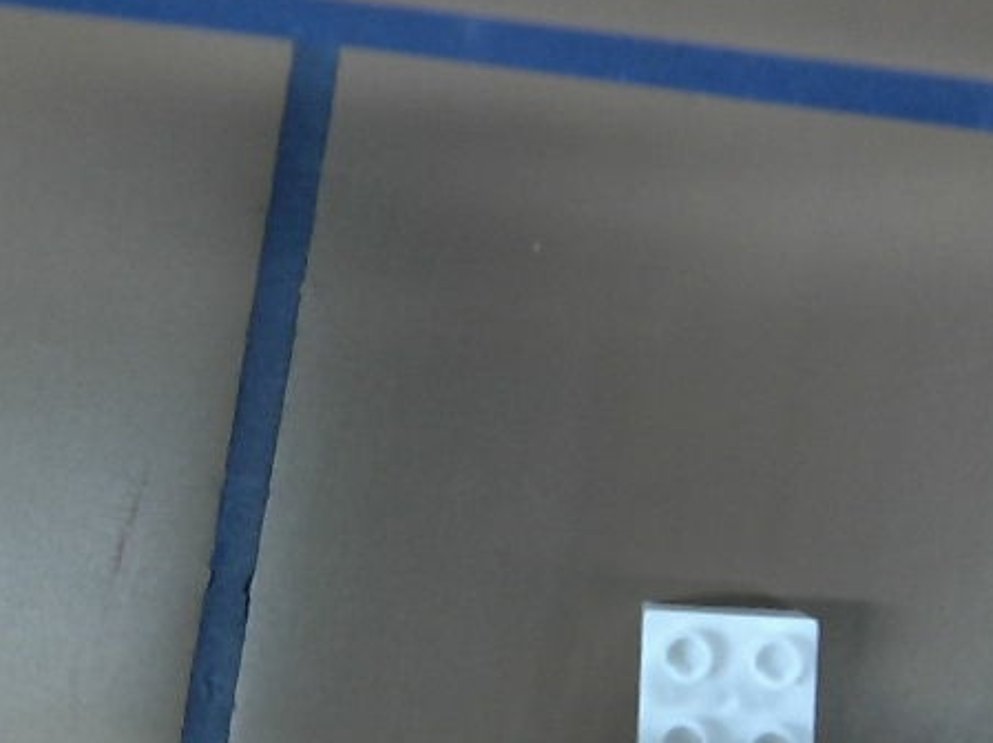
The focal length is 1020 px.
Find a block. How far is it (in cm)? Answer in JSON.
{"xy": [728, 675], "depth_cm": 18.6}
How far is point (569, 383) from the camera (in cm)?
21.2
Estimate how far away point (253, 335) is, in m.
0.217
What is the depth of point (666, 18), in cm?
21.5
